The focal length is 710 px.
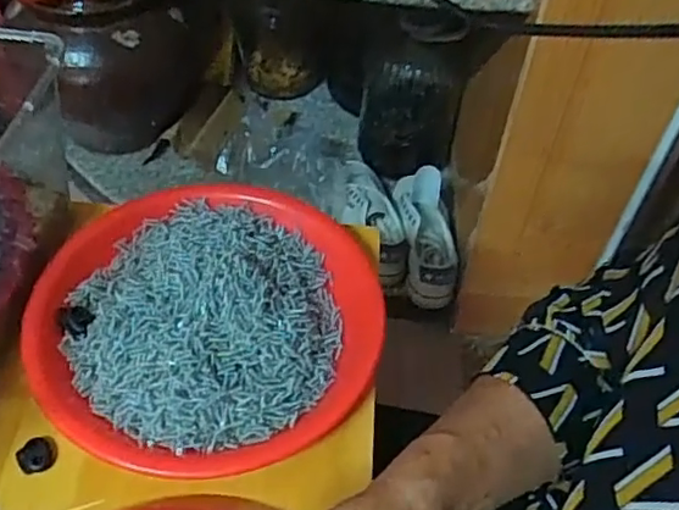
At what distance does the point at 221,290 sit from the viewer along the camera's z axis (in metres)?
0.464

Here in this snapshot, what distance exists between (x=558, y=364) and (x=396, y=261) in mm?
689

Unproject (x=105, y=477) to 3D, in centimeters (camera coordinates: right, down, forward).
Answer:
(-13.8, 13.1, 41.8)

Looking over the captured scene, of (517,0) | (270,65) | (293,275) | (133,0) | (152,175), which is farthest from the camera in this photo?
(270,65)

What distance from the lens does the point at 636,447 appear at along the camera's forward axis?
0.272 meters

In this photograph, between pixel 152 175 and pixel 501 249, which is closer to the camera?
pixel 501 249

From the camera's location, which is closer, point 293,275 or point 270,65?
point 293,275

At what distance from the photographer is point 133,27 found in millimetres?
1101

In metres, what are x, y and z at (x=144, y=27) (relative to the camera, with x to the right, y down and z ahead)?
(-0.306, -0.357, 1.114)

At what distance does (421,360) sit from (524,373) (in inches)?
30.49

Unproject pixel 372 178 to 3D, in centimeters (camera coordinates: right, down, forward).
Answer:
(5.7, -13.2, 123.6)

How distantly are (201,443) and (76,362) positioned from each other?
103 mm

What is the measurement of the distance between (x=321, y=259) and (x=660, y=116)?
532 millimetres

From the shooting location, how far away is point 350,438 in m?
0.437

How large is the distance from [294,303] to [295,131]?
2.905ft

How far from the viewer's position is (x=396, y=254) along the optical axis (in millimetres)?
1076

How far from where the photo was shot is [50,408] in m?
0.428

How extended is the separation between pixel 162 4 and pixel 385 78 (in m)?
0.380

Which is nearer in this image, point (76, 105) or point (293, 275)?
point (293, 275)

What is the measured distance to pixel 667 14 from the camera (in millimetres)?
704

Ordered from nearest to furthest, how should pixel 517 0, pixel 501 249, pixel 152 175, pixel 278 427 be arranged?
pixel 278 427 → pixel 517 0 → pixel 501 249 → pixel 152 175

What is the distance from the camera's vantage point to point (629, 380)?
0.290 metres

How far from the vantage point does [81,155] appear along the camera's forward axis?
127.3 cm
